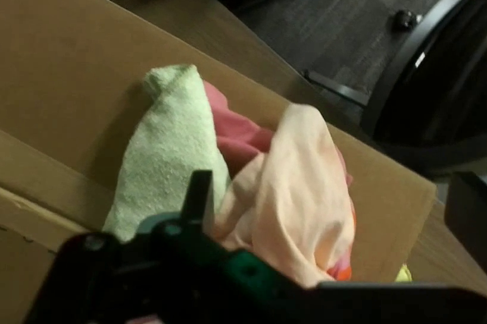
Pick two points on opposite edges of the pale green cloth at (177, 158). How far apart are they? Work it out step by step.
Real size: about 7.8 cm
Edges: (128, 145), (227, 172)
Apparent size = sqrt((227 - 128)^2 + (172 - 145)^2) = 103 px
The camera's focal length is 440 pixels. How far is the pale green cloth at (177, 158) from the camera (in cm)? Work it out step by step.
Distance = focal length * real size / apparent size = 440 * 7.8 / 103 = 33.3 cm
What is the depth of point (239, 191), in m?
0.313
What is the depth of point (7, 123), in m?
0.354
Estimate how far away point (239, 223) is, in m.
0.304
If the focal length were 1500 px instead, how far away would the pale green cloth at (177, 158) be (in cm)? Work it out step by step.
Distance = focal length * real size / apparent size = 1500 * 7.8 / 103 = 113.6 cm
